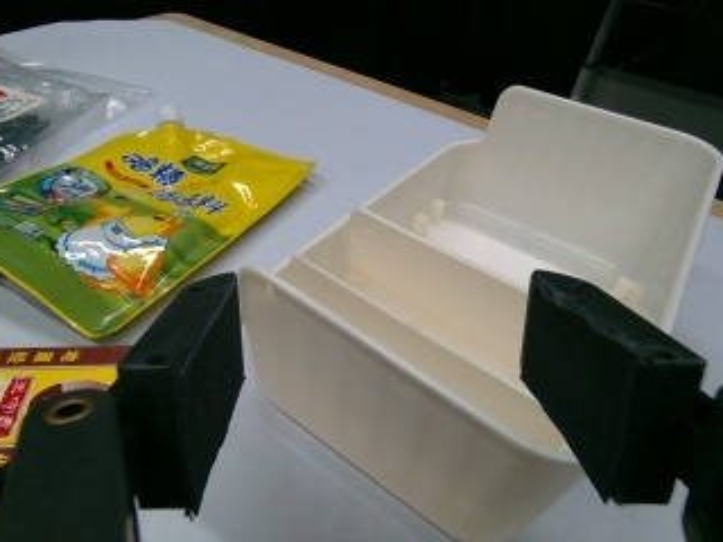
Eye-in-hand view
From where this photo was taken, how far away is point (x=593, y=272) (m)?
0.321 meters or so.
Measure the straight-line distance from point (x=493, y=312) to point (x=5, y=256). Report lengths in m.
That's roughly 0.247 meters.
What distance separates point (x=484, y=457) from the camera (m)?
0.137 meters.
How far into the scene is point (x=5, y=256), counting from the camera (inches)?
It's 9.7 inches away.
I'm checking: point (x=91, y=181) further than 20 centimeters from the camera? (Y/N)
Y
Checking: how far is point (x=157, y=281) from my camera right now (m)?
Roughly 0.261 meters.
